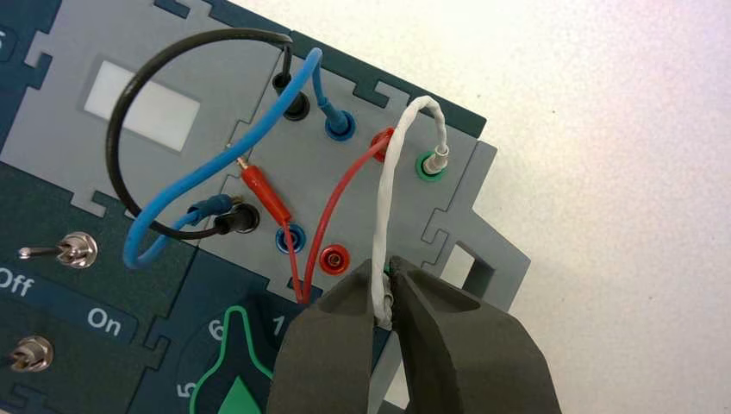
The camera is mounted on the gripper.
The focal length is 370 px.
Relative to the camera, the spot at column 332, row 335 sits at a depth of seventy-seven millimetres.
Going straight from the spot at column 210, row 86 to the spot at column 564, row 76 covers two hundred thirty millimetres.
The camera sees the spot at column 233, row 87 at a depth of one hundred sixty-seven millimetres.
